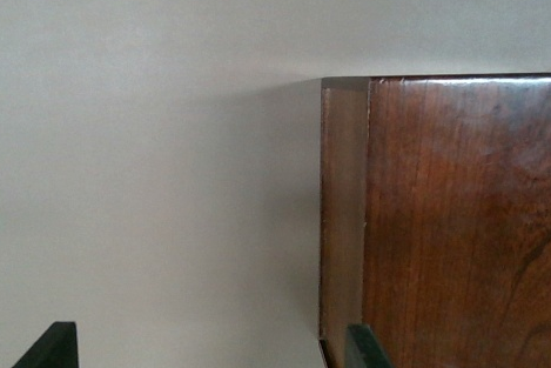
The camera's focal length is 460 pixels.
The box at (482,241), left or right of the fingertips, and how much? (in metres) right: 0.203 m
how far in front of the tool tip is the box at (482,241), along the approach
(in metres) 0.196 m
